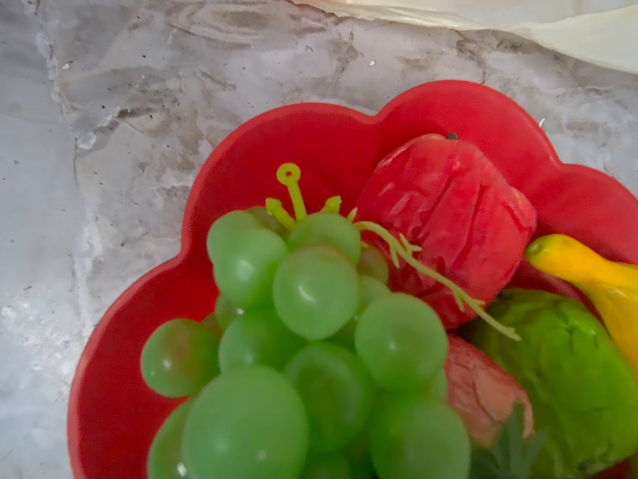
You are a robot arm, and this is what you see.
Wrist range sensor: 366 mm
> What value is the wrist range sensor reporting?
366 mm
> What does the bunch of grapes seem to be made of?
The grapes seem to be made of smooth, shiny plastic.
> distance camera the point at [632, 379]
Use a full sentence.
Relative to the camera, the point at [632, 379] sits at a depth of 0.126 meters.
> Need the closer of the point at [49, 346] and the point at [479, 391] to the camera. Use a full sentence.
Checking the point at [49, 346] against the point at [479, 391], the one with less depth is the point at [479, 391].
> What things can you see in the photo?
Toy fruits, a scalloped dish, a marbled surface
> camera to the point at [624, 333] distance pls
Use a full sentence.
The estimated depth of the point at [624, 333] from the camera is 0.139 meters.
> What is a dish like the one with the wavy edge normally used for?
It is normally used for holding or serving food such as fruit or snacks.
